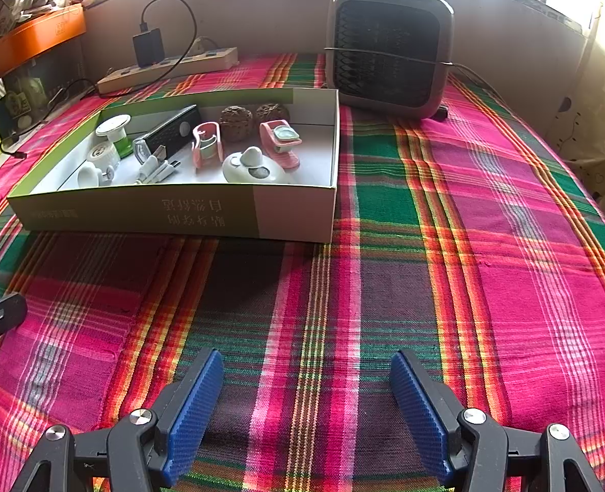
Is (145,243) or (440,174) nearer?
(145,243)

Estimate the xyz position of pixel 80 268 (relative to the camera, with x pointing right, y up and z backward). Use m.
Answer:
(-0.135, -0.010, -0.156)

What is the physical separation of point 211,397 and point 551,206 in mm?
272

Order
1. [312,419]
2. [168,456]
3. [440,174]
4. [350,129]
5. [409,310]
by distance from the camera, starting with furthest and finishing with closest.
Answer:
[350,129]
[440,174]
[409,310]
[312,419]
[168,456]

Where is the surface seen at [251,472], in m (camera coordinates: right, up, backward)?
(-0.019, -0.080, -0.089)

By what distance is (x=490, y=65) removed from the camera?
1.473 ft

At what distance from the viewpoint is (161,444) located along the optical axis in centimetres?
6.0

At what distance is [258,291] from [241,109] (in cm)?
15.1

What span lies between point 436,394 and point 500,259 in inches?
4.57

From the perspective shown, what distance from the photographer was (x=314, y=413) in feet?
0.346

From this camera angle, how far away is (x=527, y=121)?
1.663 ft

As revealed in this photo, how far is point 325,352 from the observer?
0.124 meters

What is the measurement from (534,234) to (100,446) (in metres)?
0.251

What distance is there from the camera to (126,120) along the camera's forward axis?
0.226 metres

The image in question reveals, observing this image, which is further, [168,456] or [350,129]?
[350,129]

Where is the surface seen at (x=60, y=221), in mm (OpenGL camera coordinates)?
(-165, 21, -169)

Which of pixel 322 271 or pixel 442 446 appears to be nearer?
pixel 442 446

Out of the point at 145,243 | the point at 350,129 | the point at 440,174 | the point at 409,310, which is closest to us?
the point at 409,310

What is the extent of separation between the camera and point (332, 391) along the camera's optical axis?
0.367ft

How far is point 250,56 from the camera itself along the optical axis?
49.2cm

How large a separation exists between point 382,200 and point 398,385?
119 mm

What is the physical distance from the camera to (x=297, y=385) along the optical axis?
0.114m

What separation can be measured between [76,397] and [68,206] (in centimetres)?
11.7
